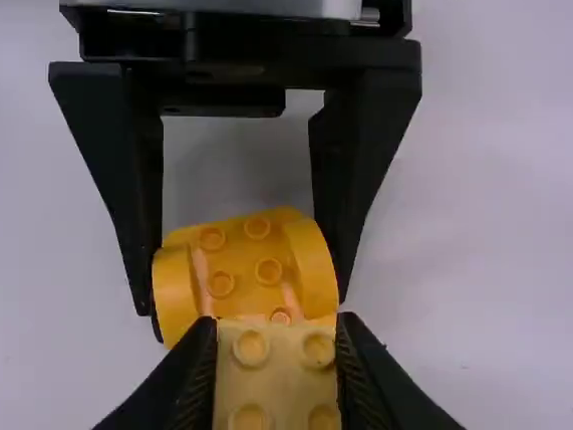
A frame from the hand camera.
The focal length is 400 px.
How far is it from the fingertips to the yellow plastic block @ (259,266)?
32 mm

